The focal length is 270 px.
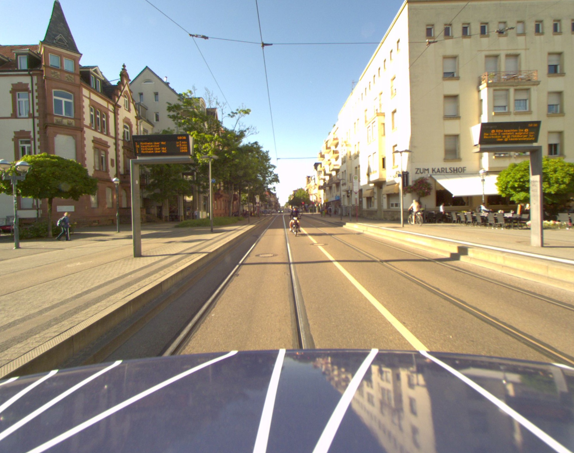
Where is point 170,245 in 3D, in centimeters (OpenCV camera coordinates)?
(-491, 79, 1152)

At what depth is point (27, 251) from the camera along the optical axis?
12.0m

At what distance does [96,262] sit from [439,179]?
23.1 meters

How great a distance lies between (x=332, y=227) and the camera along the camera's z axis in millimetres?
22996

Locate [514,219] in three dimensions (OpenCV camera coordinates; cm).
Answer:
(1256, -39, 1527)

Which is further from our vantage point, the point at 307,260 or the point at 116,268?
the point at 307,260

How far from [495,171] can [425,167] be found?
558 cm

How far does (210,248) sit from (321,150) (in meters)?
67.5

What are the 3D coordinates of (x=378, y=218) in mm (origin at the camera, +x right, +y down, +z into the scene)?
(10357, -979, 31181)

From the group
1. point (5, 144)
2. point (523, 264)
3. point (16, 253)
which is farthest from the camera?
point (5, 144)

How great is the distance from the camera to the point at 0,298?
16.0 ft

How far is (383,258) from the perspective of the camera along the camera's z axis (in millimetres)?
8961

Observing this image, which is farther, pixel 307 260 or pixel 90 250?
pixel 90 250

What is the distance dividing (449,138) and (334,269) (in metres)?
21.5

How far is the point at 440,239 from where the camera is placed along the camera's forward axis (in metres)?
10.9

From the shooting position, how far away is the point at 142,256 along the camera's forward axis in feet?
29.2

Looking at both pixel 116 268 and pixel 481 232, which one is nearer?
pixel 116 268

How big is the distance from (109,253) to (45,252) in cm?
404

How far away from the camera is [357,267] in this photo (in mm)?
7590

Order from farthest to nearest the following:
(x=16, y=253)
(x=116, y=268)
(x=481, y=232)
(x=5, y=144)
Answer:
1. (x=5, y=144)
2. (x=481, y=232)
3. (x=16, y=253)
4. (x=116, y=268)

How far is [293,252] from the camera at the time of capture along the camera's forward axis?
1052cm

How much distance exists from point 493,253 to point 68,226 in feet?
62.7

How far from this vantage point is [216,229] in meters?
19.9
